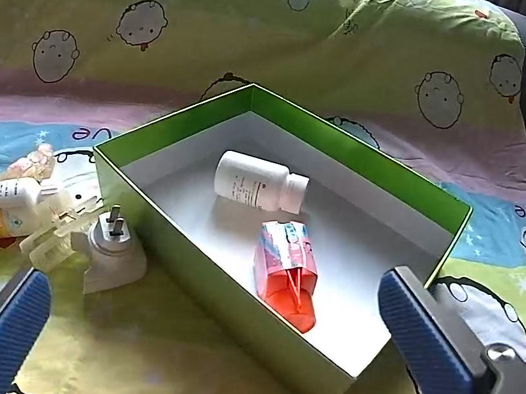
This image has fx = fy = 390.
Moving the box located at 371,215 horizontally to reach the white bottle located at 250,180: right or left? Left.
Is a finger opening of 2 centimeters too small for the white bottle? Answer yes or no. Yes.
